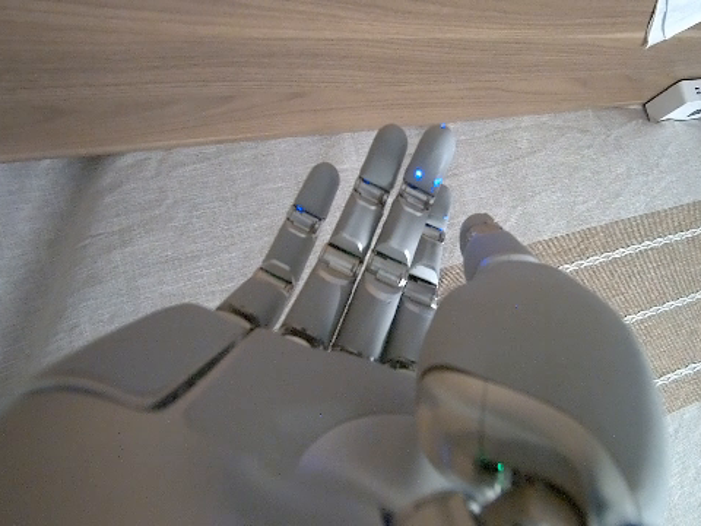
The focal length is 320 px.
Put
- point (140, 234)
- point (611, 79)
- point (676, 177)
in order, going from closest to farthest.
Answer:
point (140, 234), point (611, 79), point (676, 177)

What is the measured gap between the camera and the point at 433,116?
1.701 feet

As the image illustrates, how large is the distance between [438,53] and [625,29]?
0.907ft

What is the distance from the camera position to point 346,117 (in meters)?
0.48

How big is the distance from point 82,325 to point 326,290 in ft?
1.42

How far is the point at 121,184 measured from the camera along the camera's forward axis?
46.3 cm

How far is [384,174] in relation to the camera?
0.392ft

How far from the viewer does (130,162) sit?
47.2cm

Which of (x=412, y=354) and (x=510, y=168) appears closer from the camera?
(x=412, y=354)

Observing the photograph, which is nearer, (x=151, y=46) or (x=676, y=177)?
(x=151, y=46)

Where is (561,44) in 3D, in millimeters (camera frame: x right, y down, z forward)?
(287, -275, 412)

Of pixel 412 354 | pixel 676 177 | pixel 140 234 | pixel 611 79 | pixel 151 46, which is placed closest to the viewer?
pixel 412 354

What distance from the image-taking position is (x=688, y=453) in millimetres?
448

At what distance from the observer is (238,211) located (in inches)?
18.77

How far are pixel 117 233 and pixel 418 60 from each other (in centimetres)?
41.9

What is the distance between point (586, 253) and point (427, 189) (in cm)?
55.1

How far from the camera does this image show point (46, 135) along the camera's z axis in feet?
1.38

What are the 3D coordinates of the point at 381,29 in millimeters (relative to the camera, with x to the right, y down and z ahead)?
(35, -227, 349)

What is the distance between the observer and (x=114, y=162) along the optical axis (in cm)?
47.2

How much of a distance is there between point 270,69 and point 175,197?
20.3 cm

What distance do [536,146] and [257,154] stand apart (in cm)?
47.8

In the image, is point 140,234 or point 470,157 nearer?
point 140,234

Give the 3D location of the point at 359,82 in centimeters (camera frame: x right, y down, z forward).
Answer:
(1.5, -20.9, 41.7)
